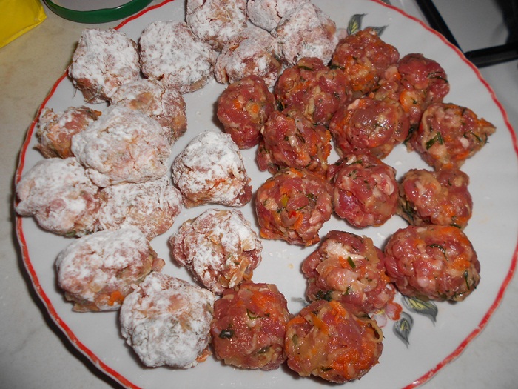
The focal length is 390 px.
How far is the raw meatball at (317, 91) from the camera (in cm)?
23.0
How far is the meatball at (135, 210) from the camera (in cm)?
19.5
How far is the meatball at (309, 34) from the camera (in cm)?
24.0
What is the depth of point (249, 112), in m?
0.207
